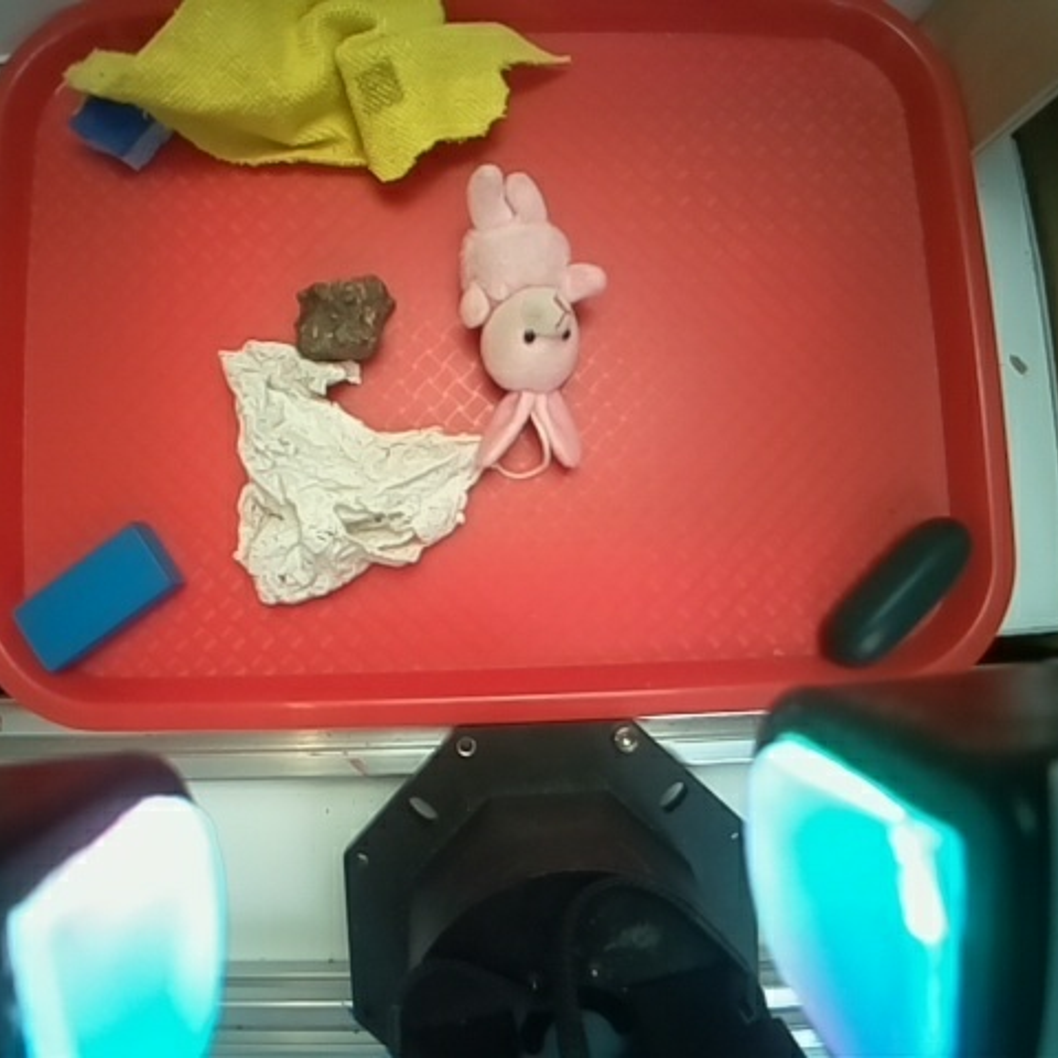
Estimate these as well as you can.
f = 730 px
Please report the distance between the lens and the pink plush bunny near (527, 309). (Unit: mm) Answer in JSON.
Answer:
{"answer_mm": 263}
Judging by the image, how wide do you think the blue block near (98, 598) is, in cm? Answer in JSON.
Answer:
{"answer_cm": 3.2}
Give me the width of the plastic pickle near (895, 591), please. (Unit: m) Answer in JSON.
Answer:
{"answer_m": 0.028}
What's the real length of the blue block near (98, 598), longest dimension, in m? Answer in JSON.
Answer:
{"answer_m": 0.069}
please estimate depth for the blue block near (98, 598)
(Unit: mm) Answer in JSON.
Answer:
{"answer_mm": 283}
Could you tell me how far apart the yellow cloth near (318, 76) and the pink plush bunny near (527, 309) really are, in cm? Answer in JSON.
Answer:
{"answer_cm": 12.7}
